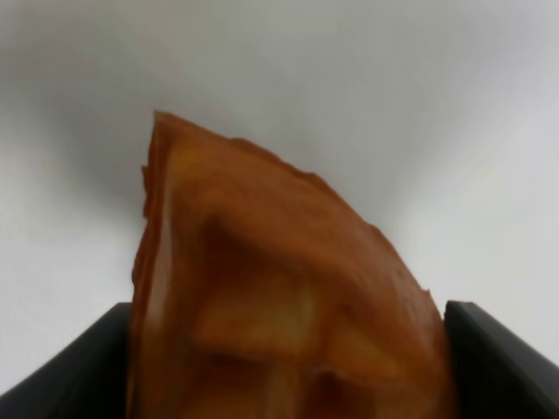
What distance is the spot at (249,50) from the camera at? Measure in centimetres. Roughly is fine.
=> Approximately 15 centimetres.
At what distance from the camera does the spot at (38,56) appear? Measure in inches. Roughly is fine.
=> About 5 inches from the camera.
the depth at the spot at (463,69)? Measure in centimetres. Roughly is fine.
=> Roughly 17 centimetres from the viewpoint.
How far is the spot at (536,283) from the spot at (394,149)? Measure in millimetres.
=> 78 millimetres or so.
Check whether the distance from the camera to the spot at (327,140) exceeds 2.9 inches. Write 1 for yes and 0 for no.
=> 1
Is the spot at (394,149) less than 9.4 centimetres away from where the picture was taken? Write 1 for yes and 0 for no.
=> 0
